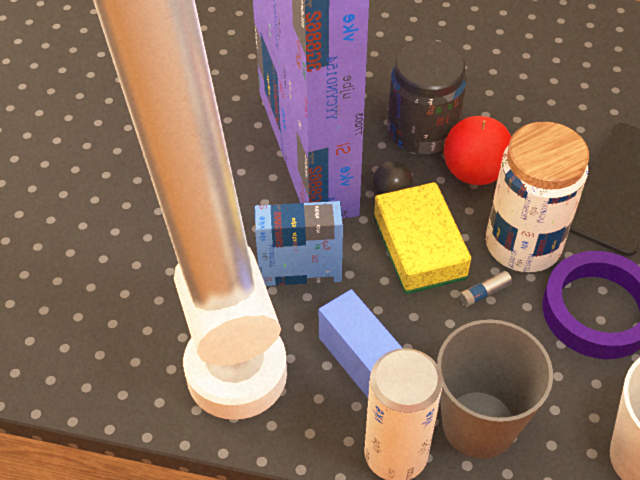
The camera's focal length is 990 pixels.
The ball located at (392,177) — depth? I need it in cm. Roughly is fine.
96
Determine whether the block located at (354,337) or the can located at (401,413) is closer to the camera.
can
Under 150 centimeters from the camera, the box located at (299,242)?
Yes
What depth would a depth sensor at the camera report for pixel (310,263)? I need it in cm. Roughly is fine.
90
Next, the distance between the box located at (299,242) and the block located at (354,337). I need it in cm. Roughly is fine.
10
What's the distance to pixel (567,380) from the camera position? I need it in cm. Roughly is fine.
87
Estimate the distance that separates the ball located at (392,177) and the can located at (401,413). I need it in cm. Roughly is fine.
31
